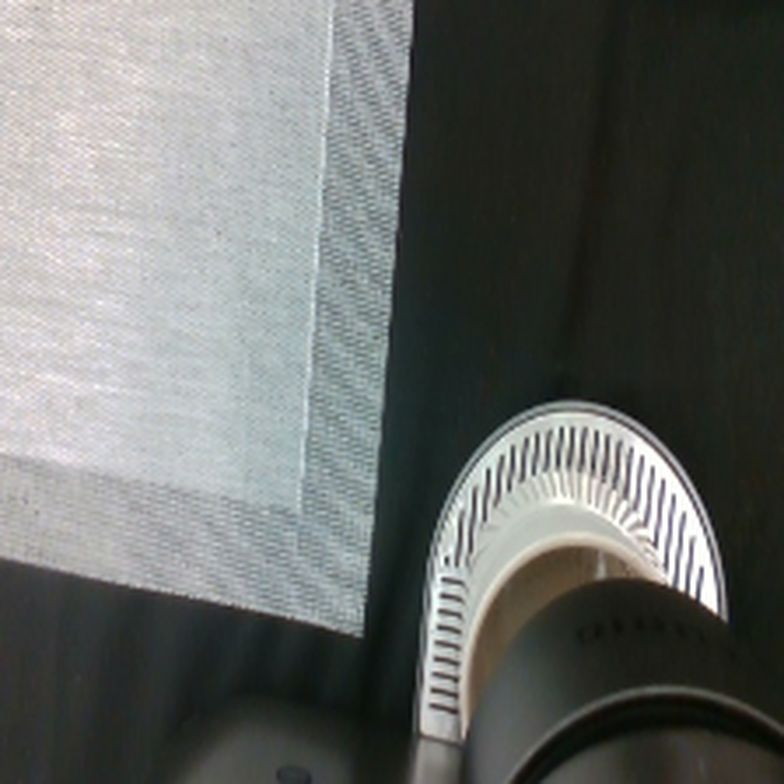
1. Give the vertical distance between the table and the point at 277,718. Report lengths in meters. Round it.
0.03
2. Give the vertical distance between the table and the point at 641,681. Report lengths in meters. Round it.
0.26
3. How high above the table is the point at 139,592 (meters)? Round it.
0.00
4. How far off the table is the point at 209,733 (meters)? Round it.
0.05
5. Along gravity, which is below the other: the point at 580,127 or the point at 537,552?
point at 580,127
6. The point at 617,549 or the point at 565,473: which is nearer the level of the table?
point at 565,473
